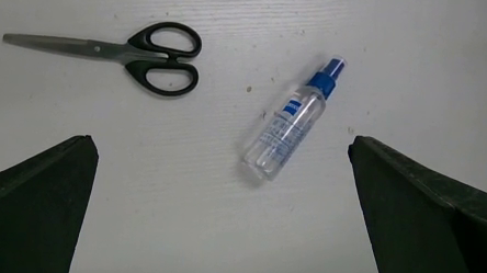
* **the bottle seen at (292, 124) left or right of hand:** Right
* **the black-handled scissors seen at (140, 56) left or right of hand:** Left
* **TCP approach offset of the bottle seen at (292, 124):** 13.1 centimetres
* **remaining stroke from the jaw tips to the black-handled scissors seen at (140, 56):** 17.2 centimetres
